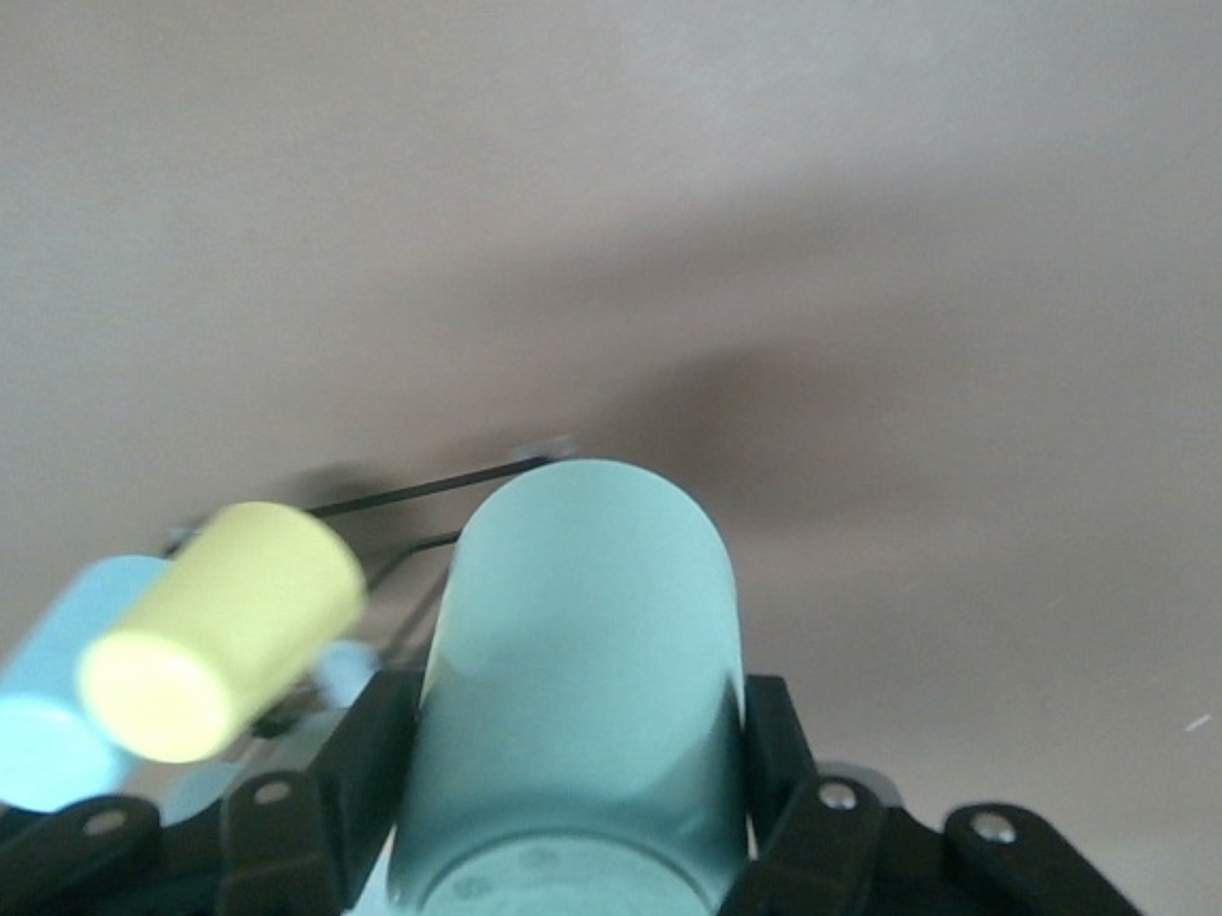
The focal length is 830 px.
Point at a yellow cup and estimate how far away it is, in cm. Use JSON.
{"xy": [262, 589], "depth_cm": 31.9}
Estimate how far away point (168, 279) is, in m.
0.407
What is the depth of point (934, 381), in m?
0.374
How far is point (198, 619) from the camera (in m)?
0.299
